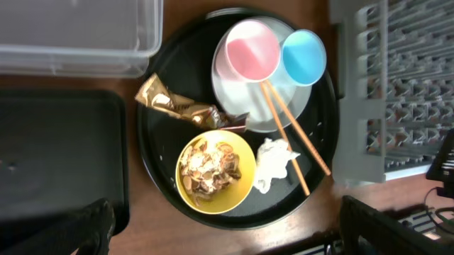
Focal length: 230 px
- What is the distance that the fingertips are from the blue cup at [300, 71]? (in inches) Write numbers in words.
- twelve inches
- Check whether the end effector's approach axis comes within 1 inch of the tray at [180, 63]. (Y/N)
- N
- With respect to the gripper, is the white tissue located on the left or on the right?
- right
